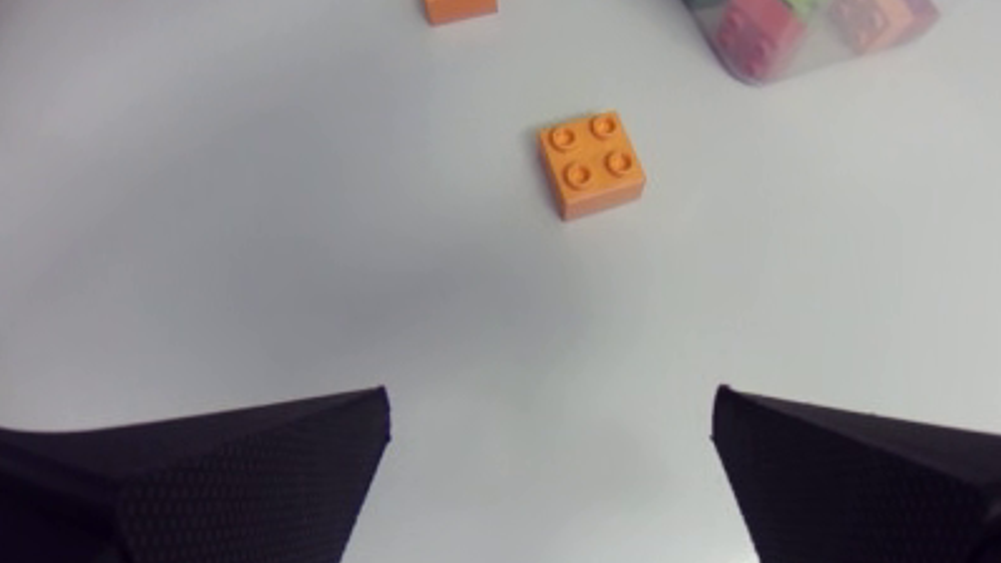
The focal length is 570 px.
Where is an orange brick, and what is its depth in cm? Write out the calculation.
Location: (589, 157)
Edge pixels: (577, 118), (606, 206)
Size in pixels = sqrt((606 - 577)^2 + (206 - 118)^2) = 93 px
Physical size: about 3.5 cm
Depth = focal length * physical size / size in pixels = 570 * 3.5 / 93 = 21.5 cm
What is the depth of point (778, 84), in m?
0.24
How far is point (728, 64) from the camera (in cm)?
23.9
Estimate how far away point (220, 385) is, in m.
0.20
